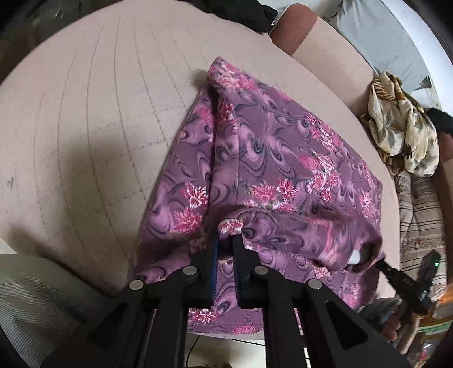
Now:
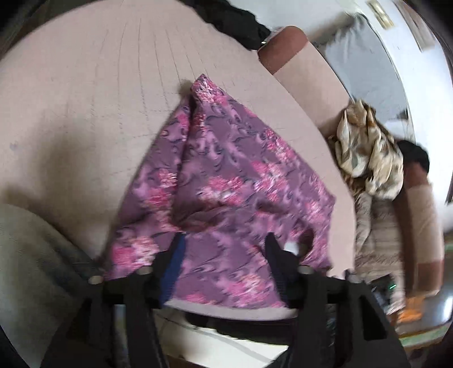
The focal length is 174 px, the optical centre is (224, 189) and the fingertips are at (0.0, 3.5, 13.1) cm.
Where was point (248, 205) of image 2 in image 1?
[302, 213]
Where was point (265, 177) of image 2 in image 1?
[317, 174]
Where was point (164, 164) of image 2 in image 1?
[188, 177]
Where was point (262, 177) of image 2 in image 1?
[314, 175]
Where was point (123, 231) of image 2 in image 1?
[147, 273]
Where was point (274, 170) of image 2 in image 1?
[325, 164]
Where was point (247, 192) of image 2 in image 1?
[300, 197]
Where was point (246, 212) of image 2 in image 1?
[296, 219]
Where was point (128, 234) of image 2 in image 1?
[153, 275]
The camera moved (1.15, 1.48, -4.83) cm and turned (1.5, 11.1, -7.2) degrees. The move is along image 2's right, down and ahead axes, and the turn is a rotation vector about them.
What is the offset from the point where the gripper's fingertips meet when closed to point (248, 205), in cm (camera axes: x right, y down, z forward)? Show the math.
Same point in image 1: (302, 213)
Lens distortion: too large to triangulate
Depth by eye ~ 21.0 cm
Right of the camera = (x - centre x) * depth / focal length = (248 - 224) * 21.0 / 174 = 2.9 cm
Down from the camera = (y - centre y) * depth / focal length = (205 - 189) * 21.0 / 174 = 1.9 cm
From the fingertips = (right, down, depth) - fingertips = (2.9, 1.9, 21.0) - (0.0, 3.5, 13.1) = (2.9, -1.6, 7.9) cm
If I closed now, would that point be between the fingertips? no
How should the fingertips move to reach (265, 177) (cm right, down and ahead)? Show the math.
Same point in image 1: (317, 174)
Lens distortion: too large to triangulate
Depth by eye ~ 23.2 cm
Right of the camera = (x - centre x) * depth / focal length = (265 - 224) * 23.2 / 174 = 5.5 cm
Down from the camera = (y - centre y) * depth / focal length = (177 - 189) * 23.2 / 174 = -1.6 cm
From the fingertips = (right, down, depth) - fingertips = (5.5, -1.6, 23.2) - (0.0, 3.5, 13.1) = (5.5, -5.1, 10.1) cm
If I closed now, would that point be between the fingertips? no
